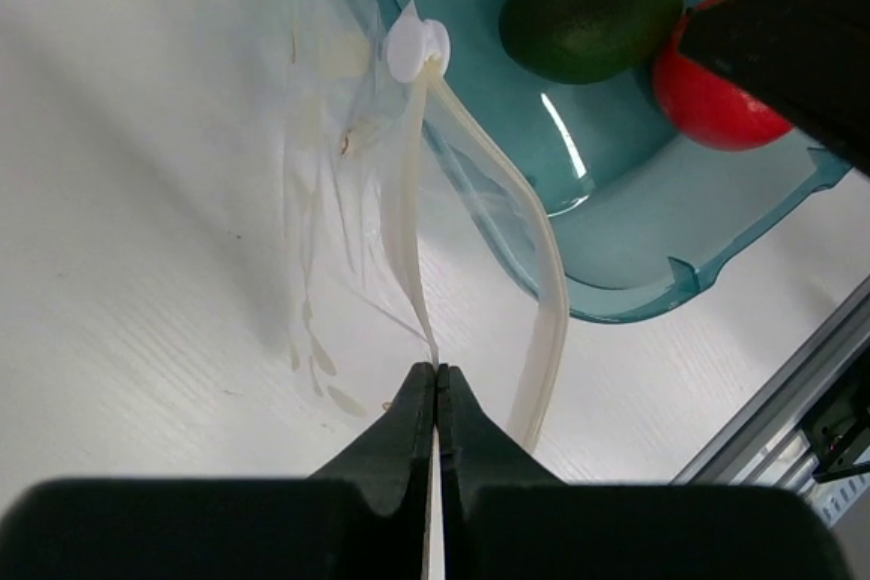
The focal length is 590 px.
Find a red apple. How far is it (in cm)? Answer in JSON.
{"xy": [714, 111], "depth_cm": 28.1}
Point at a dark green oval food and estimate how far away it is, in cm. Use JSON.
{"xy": [594, 6], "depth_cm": 25.4}
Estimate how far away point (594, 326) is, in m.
0.357
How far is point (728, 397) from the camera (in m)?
0.414
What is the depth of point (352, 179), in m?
0.273
